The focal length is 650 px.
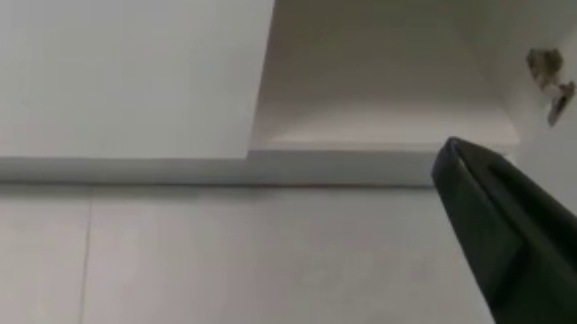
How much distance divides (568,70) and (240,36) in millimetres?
400

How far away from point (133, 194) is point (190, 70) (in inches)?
9.75

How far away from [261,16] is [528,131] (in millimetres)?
412

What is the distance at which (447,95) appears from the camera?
3.223ft

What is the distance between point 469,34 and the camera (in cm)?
104.1

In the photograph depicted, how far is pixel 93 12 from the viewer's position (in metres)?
0.674

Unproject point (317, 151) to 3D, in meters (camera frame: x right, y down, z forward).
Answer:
(0.035, -0.012, 0.937)

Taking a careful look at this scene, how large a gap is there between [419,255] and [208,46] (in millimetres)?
412

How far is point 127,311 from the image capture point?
30.74 inches

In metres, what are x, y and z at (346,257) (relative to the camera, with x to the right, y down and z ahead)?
(0.073, 0.130, 0.897)

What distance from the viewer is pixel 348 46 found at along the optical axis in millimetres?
1027

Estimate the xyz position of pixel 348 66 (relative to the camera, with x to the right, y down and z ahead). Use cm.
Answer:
(8.1, -13.5, 99.4)

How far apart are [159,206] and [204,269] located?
0.394 feet

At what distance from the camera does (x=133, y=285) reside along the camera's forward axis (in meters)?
0.807

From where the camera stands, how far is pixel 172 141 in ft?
2.659

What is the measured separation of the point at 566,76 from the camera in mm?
867

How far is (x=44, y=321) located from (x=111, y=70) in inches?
12.38

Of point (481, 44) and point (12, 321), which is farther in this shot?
point (481, 44)

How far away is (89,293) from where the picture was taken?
788 millimetres

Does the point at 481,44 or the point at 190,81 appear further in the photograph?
the point at 481,44
